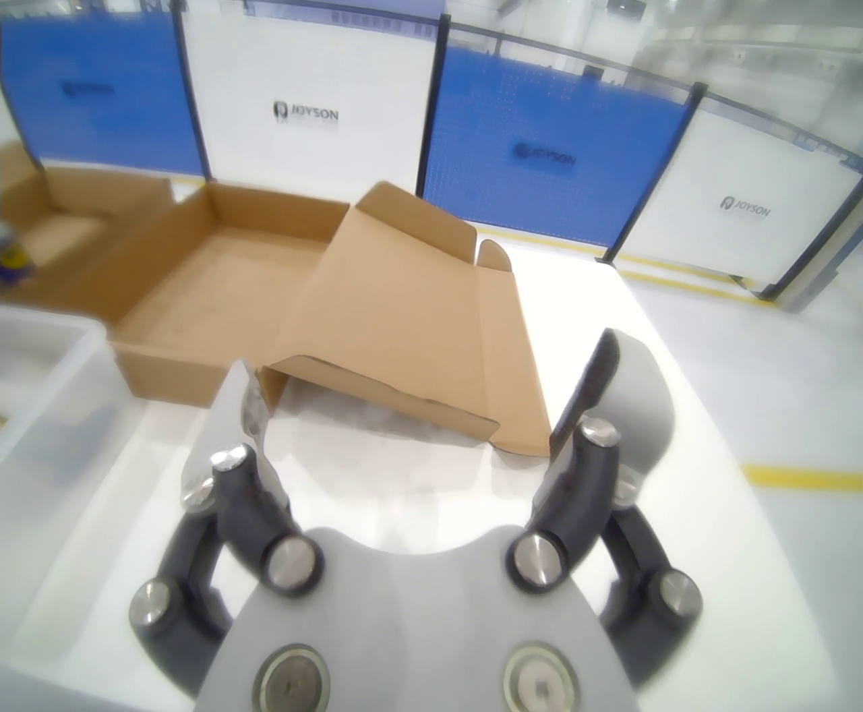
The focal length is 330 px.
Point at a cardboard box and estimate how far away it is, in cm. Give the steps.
Pixel: (373, 300)
Opposite edges: (92, 264), (525, 329)
Span in pixels = √((525 - 92)² + (329 - 264)²) = 438 px
True span ≈ 48.8 cm
Depth = focal length × true span / span in pixels = 330 × 48.8 / 438 = 36.8 cm
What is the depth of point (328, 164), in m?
2.152
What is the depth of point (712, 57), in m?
1.650
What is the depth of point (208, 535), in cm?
7.7
